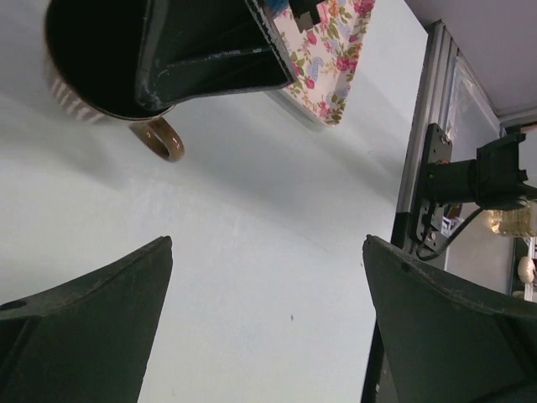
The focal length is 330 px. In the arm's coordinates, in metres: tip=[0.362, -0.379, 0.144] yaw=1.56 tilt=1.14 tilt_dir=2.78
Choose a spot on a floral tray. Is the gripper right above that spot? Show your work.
Floral tray: at (325, 52)
Where the gripper would land: (167, 247)
Error right in the picture: about 0.173 m
Error up in the picture: about 0.226 m
Picture right, in the arm's axes = (cos(yaw), sin(yaw)) = (cos(1.56), sin(1.56)) = (0.011, 1.000)
Picture up, in the arm's axes = (-sin(yaw), cos(yaw)) = (-1.000, 0.011)
Move = error right * picture right + error up * picture up = 0.173 * (0.011, 1.000) + 0.226 * (-1.000, 0.011) = (-0.224, 0.175) m
New position = tip + move = (0.362, -0.379) + (-0.224, 0.175) = (0.138, -0.204) m
Length of the move = sqrt((-0.224)^2 + 0.175^2) = 0.284 m
Lined up (within 0.02 m)? 0.284 >= 0.02, so no
